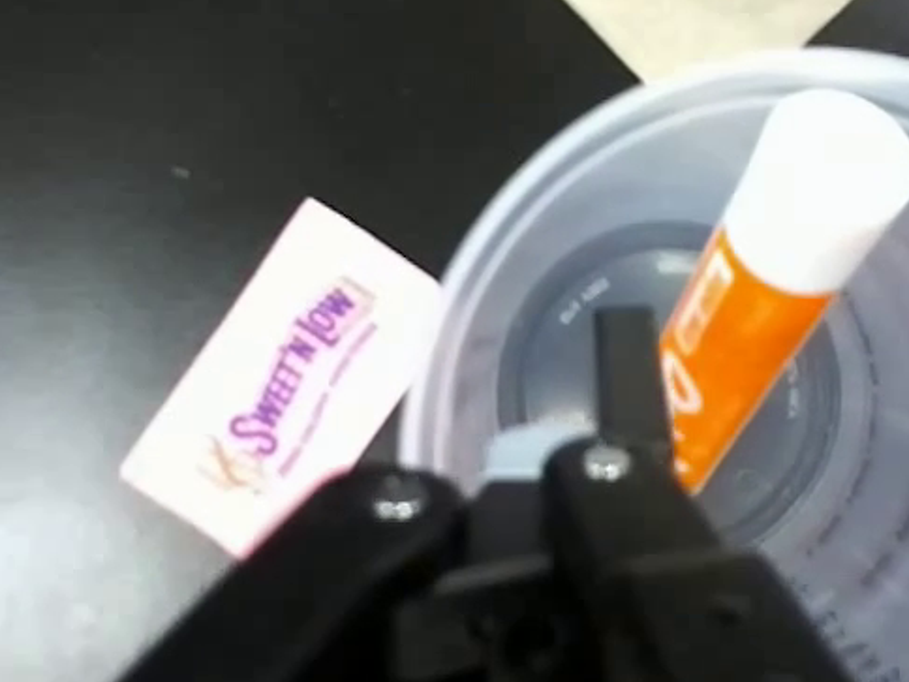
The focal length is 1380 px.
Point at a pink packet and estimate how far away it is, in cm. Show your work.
Position in the image: (292, 371)
Edge pixels: (195, 529), (388, 248)
Size in pixels = √((388 - 195)² + (529 - 248)²) = 341 px
True size ≈ 6.2 cm
Distance from the camera = focal length × true size / size in pixels = 1380 × 6.2 / 341 = 25.1 cm
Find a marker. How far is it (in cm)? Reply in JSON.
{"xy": [744, 331], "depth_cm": 17.7}
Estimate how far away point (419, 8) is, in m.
0.261
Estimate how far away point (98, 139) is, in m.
0.256
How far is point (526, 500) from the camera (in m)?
0.127
